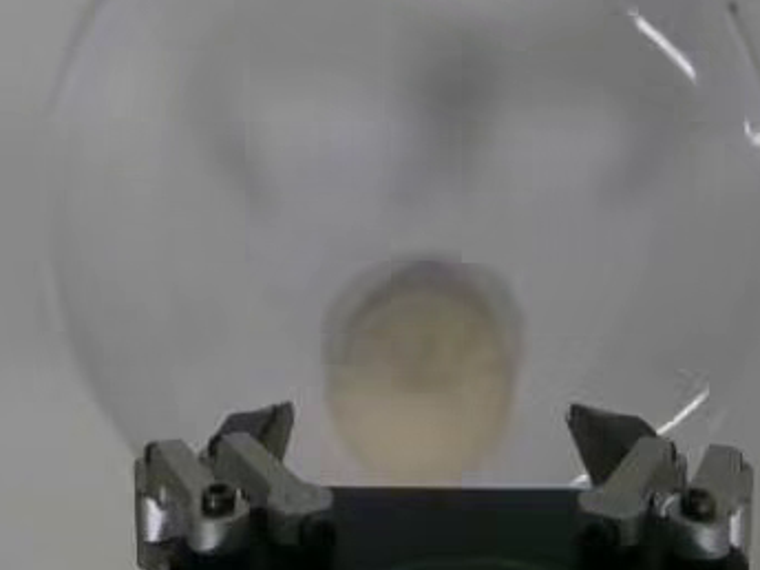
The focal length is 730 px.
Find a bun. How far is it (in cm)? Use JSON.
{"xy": [425, 363], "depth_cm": 32.5}
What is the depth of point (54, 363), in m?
0.314
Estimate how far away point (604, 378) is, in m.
0.331
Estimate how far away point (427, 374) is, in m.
0.325
